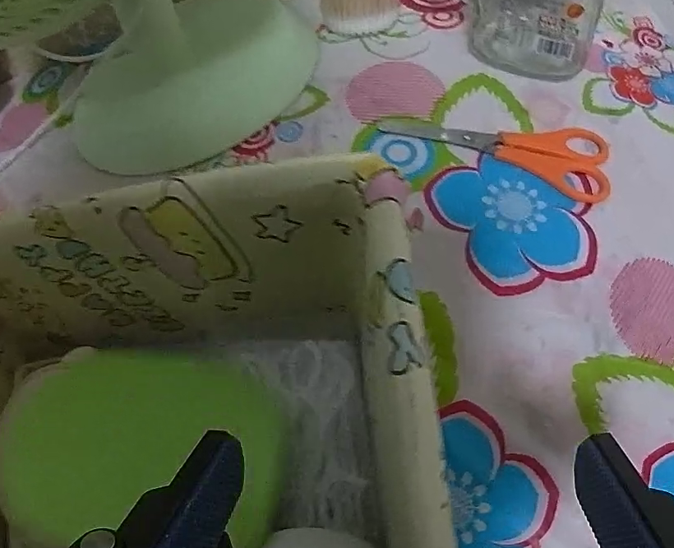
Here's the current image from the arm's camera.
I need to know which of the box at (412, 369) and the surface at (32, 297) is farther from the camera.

The surface at (32, 297)

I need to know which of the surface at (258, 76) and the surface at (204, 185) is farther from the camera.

The surface at (258, 76)

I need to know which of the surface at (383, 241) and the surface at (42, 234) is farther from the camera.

The surface at (42, 234)

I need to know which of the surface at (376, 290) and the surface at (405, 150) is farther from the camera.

The surface at (405, 150)

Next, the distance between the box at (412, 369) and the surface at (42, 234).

Approx. 4.8 inches

